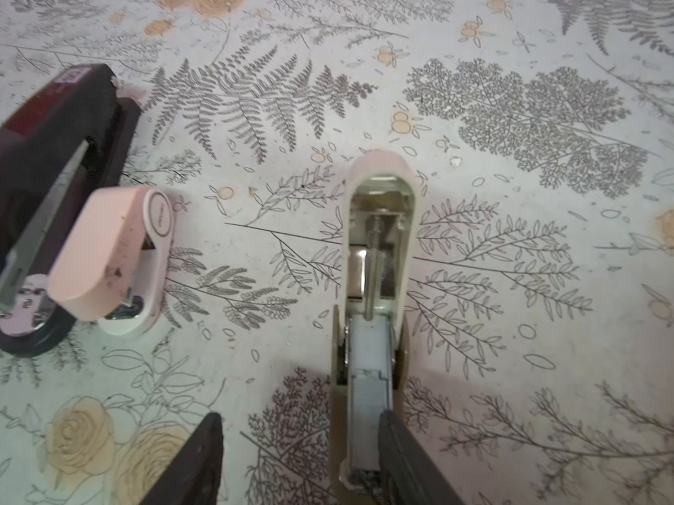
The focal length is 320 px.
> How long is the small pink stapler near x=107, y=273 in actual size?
about 6.1 cm
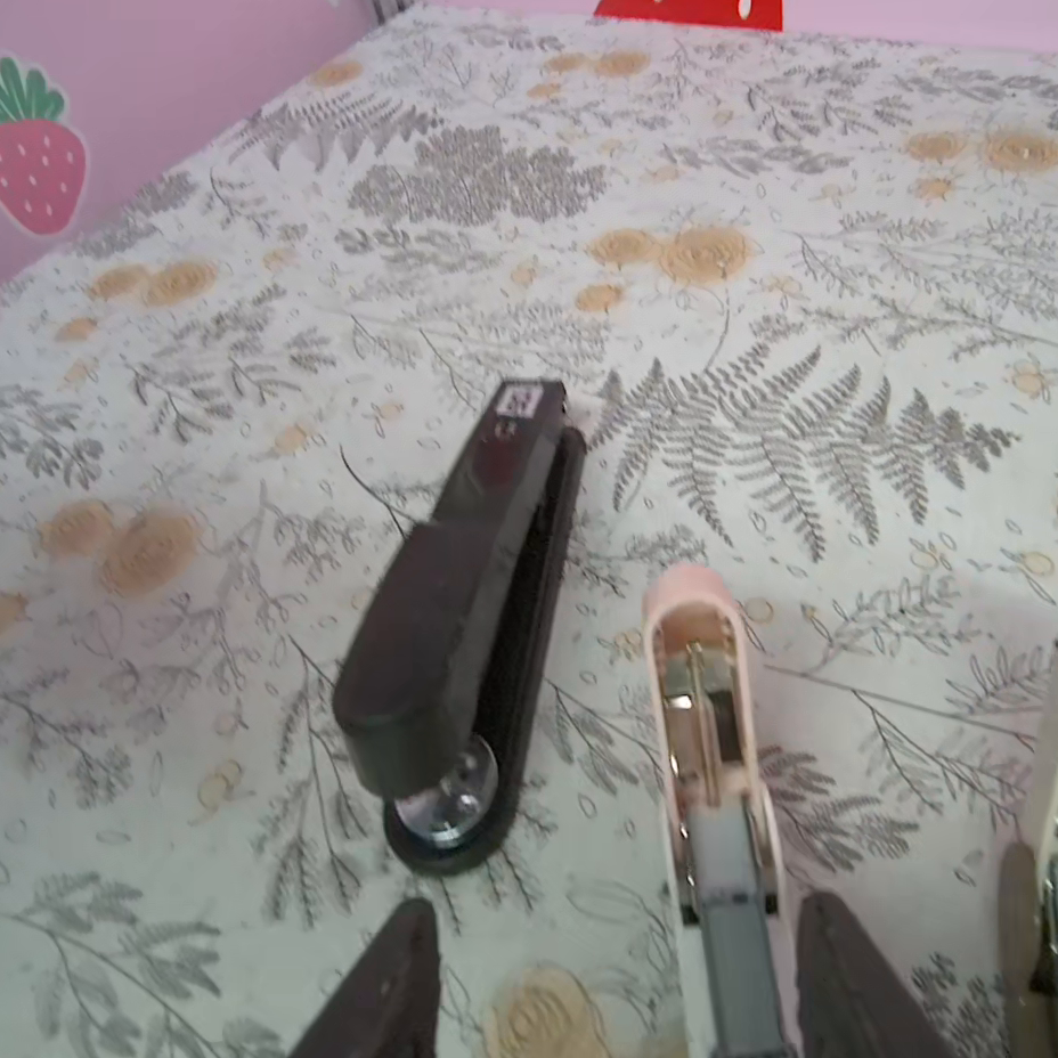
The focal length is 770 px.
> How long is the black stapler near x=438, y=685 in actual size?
about 13.8 cm
